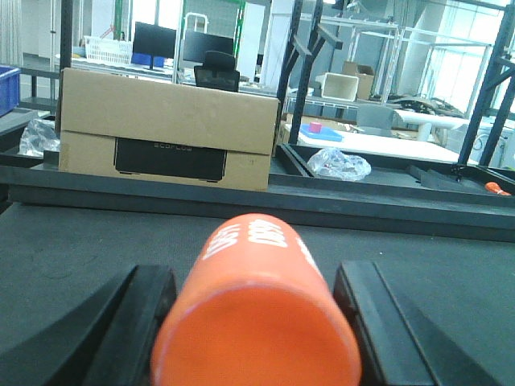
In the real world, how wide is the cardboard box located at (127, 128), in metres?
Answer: 0.214 m
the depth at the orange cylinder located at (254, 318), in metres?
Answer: 0.091 m
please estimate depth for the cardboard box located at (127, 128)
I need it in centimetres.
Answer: 85.7 cm
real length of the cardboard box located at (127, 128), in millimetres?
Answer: 453 mm
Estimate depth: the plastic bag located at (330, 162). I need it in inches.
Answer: 66.7 in
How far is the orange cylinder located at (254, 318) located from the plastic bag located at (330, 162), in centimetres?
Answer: 164.3 cm
